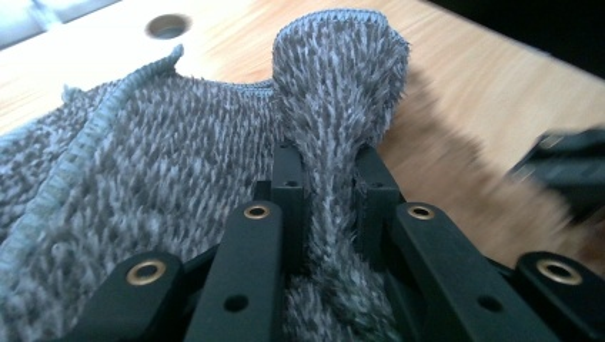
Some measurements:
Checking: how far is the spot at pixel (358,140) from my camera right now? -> 0.102 m
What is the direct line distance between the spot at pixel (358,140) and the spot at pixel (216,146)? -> 0.074 m
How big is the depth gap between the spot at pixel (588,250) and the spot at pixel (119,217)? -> 0.098 m
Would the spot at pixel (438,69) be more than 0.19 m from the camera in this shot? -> yes
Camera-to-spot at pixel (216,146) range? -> 0.146 m
